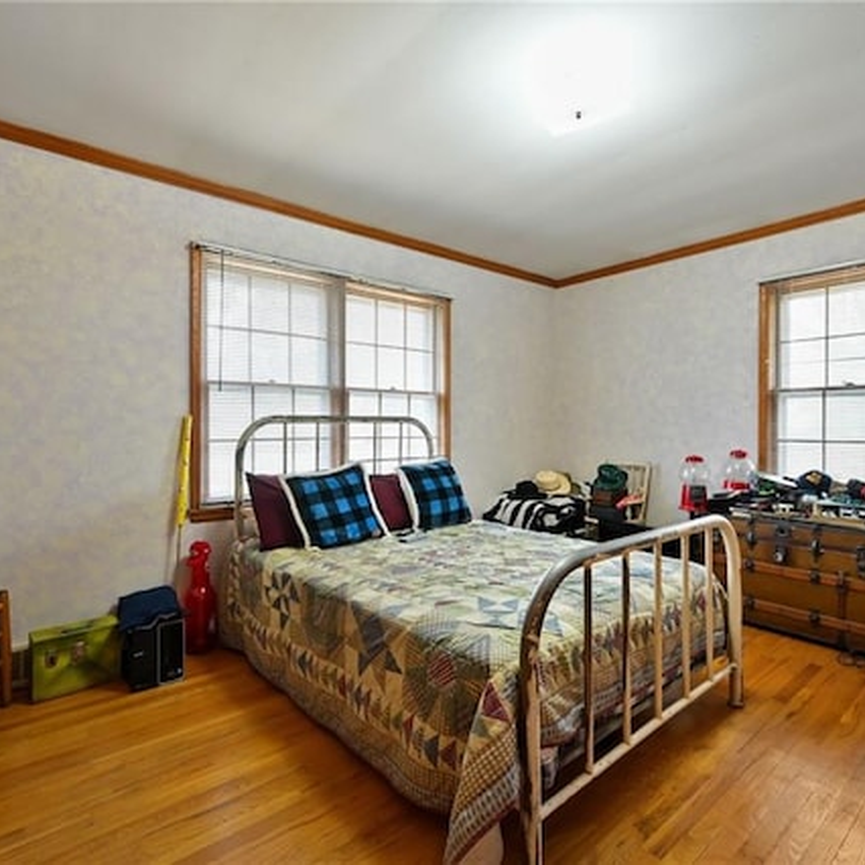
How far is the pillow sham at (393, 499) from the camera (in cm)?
322.3
